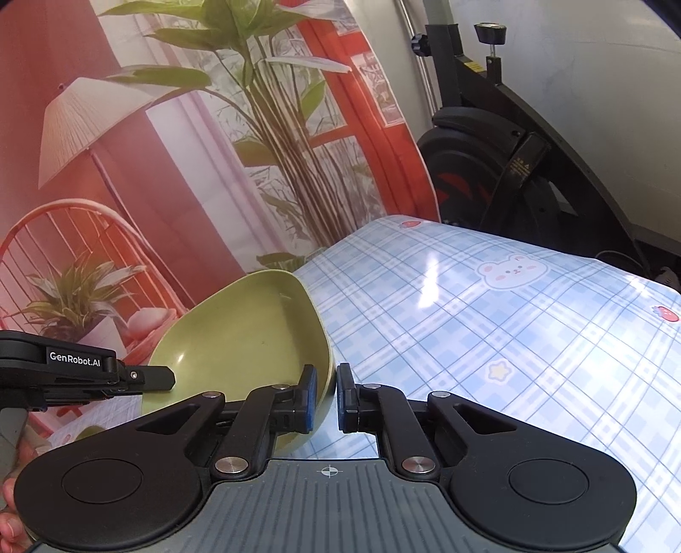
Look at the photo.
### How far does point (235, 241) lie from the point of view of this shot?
Maybe 0.535 metres.

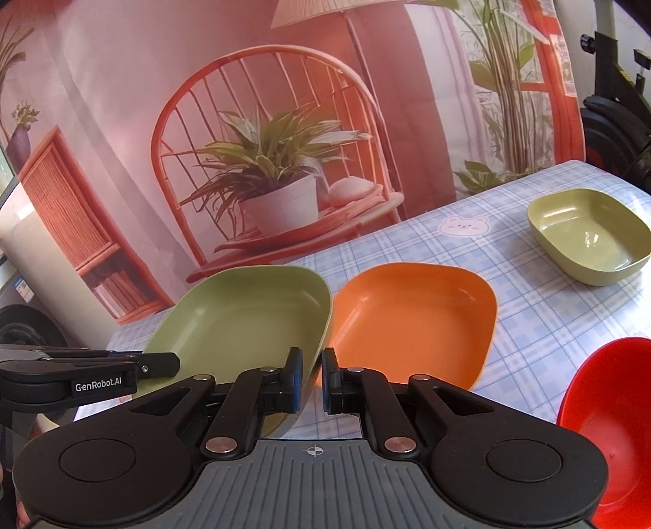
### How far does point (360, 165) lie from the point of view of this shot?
Maybe 0.516 metres.

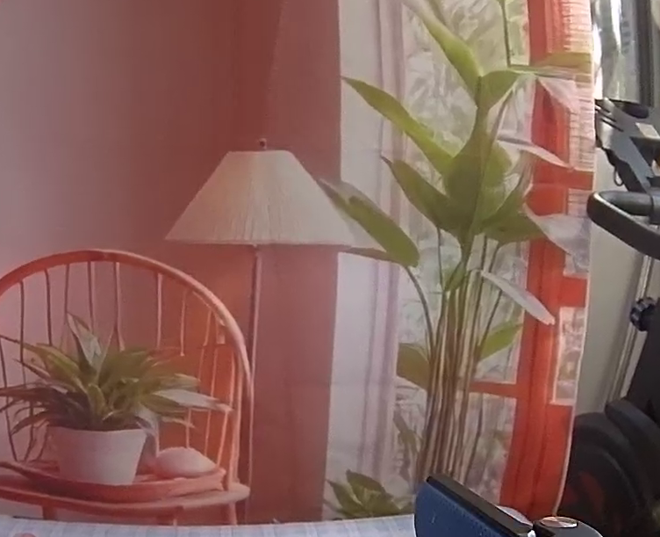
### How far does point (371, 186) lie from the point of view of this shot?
Maybe 0.878 metres.

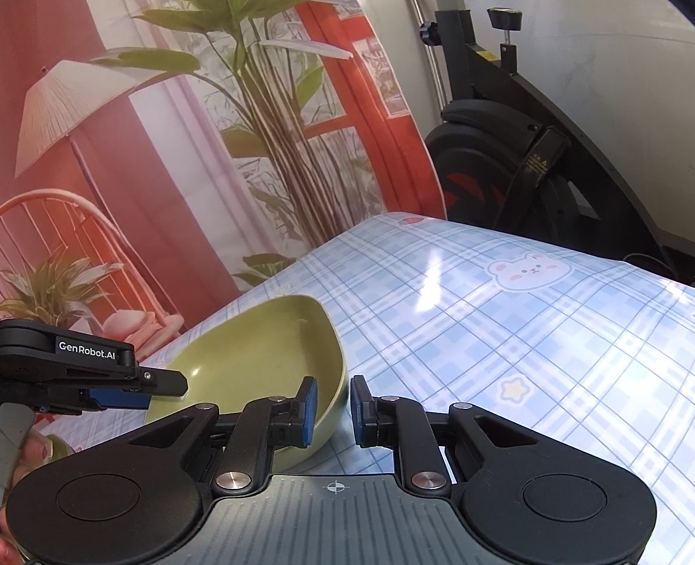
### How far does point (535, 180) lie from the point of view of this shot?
Maybe 0.445 metres.

